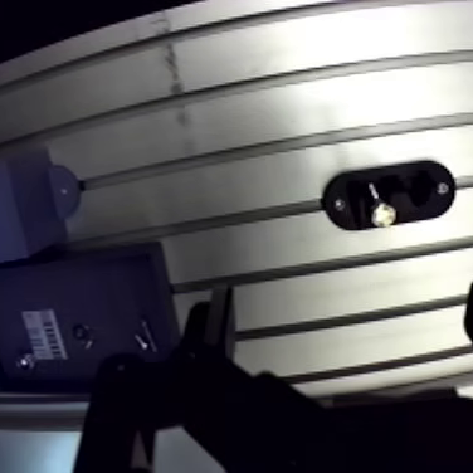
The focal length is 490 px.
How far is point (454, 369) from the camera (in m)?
0.404
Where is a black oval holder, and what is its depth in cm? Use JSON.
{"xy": [418, 217], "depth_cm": 36.0}
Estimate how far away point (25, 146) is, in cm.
37.6
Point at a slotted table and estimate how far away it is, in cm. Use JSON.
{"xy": [366, 102], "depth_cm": 34.9}
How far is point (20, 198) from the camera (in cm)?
32.1
